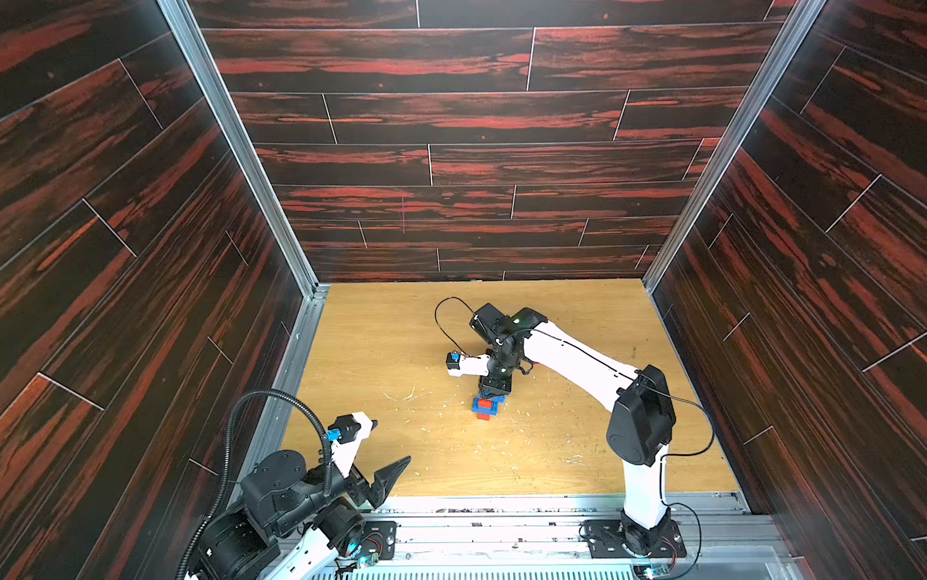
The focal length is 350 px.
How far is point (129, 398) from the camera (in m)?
0.59
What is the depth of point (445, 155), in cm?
89.0
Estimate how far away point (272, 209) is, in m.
0.99
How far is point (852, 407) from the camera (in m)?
0.61
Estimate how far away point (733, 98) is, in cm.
80.7
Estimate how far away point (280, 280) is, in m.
1.09
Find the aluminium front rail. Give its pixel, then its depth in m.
(440, 537), 0.766 m
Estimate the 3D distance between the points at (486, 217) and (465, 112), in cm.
29.0
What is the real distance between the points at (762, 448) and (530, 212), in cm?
79.8
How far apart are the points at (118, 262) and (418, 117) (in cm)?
63.9
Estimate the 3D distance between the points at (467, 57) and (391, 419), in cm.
84.8
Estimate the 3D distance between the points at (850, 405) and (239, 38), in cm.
133.0
